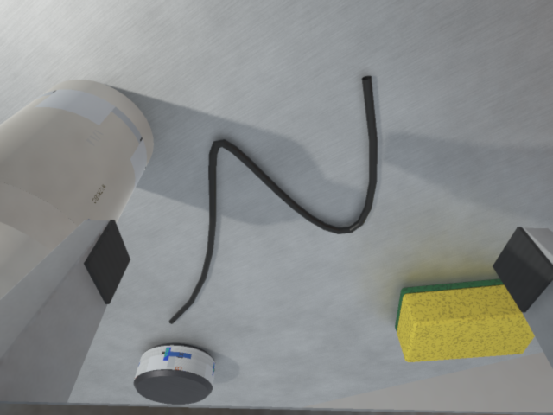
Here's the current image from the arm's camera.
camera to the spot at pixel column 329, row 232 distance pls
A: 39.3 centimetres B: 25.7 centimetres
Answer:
B: 25.7 centimetres
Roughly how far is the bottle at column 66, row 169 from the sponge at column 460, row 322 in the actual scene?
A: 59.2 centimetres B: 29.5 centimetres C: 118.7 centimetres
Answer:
B: 29.5 centimetres
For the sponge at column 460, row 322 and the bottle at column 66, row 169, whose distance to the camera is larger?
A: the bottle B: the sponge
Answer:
B: the sponge
